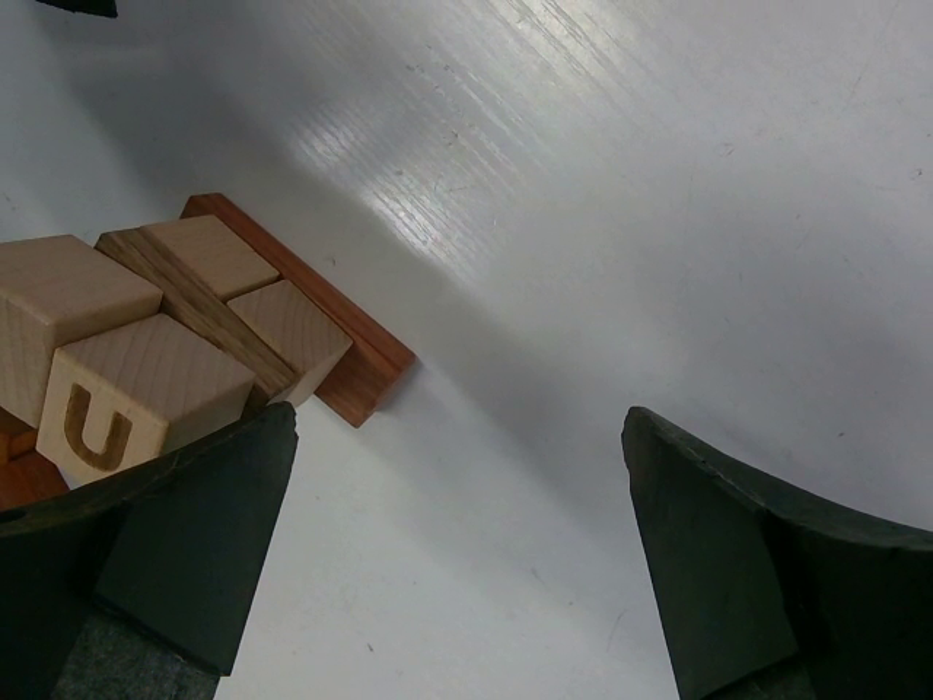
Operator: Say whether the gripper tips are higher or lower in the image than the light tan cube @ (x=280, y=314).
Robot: Lower
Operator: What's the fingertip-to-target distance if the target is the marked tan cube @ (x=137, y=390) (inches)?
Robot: About 3in
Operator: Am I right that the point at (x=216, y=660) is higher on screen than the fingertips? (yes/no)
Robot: No
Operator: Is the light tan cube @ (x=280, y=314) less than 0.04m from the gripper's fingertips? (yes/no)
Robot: No
